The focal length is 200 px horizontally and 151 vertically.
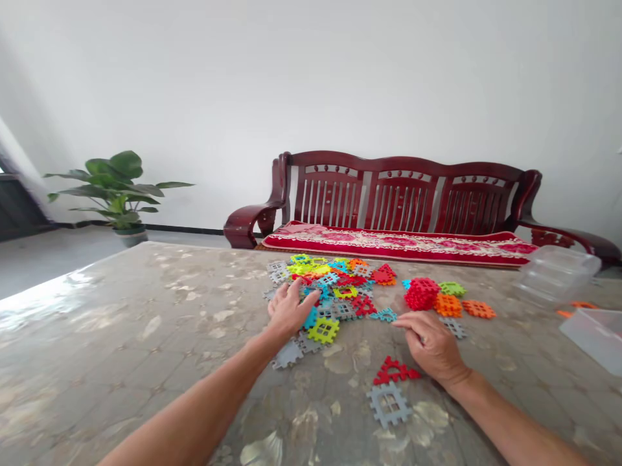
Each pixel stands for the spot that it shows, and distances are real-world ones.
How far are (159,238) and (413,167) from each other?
2.060 m

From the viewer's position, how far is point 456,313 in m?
0.414

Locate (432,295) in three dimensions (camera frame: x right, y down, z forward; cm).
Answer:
(26.3, 18.1, 41.1)

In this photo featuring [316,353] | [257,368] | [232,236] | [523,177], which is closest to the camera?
[257,368]

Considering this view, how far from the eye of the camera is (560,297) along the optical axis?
16.40 inches

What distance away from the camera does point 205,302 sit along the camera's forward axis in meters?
0.502

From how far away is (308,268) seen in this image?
0.599 m

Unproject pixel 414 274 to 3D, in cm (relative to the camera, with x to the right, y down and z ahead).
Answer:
(32.1, 17.4, 59.4)

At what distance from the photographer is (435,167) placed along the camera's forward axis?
120.6 cm

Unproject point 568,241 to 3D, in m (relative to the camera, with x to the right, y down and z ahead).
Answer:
(1.340, 0.060, 0.855)

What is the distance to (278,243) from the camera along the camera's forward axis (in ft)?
3.522

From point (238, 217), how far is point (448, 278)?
2.962ft

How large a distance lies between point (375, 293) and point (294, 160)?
48.35 inches

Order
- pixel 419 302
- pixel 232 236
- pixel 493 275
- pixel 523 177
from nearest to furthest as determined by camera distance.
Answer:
pixel 419 302, pixel 493 275, pixel 232 236, pixel 523 177

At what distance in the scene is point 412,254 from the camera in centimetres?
91.7

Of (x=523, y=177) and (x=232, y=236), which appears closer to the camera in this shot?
(x=232, y=236)

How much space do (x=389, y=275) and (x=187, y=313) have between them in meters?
0.482

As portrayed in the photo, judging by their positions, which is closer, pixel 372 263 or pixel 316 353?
pixel 316 353

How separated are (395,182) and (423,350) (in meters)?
1.282

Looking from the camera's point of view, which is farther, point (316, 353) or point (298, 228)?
point (298, 228)

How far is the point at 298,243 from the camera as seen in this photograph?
1049mm

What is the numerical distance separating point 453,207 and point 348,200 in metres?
0.731

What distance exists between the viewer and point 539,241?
39.38 inches
